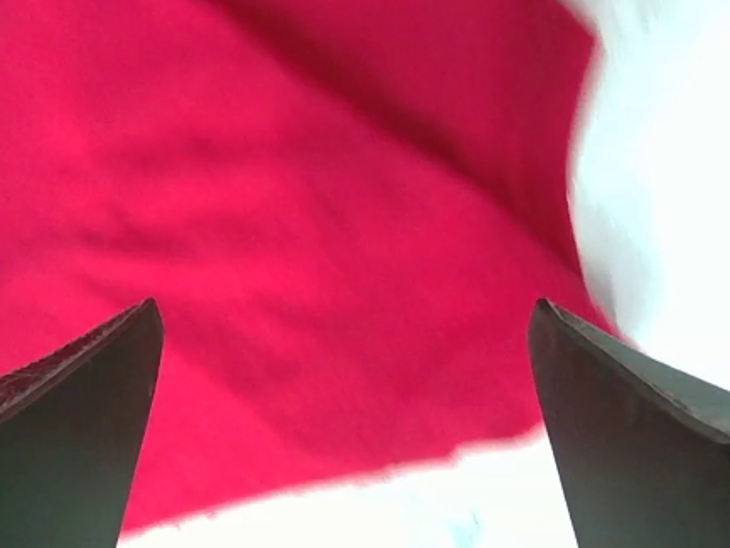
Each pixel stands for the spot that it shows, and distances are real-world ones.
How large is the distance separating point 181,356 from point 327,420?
5.7 cm

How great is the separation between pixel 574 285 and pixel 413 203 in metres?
0.06

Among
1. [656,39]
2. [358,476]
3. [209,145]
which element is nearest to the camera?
[656,39]

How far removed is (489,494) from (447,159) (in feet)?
0.42

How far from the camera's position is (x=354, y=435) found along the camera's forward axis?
0.783 feet

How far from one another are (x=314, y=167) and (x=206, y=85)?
4.2 centimetres

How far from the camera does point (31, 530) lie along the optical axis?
0.300ft

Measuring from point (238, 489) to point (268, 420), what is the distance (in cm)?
3.6

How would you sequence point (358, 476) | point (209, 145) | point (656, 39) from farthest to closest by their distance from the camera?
point (358, 476), point (209, 145), point (656, 39)

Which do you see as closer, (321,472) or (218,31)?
(218,31)

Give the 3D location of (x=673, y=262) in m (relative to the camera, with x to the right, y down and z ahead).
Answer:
(0.096, -0.004, 0.207)

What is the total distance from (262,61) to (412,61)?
45 millimetres

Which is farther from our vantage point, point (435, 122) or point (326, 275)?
point (326, 275)

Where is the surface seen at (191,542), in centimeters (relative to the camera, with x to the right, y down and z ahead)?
(-7.1, 11.0, 27.5)

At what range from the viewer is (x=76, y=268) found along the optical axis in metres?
0.23

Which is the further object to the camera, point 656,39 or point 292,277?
point 292,277

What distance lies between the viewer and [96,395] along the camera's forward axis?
0.11 meters

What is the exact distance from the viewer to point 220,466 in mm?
251

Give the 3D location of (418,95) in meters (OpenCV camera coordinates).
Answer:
(0.016, -0.053, 0.192)

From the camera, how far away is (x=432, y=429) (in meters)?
0.23

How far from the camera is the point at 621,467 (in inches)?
4.07

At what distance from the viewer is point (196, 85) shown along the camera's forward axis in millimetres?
199

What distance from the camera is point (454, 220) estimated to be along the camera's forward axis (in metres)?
0.20
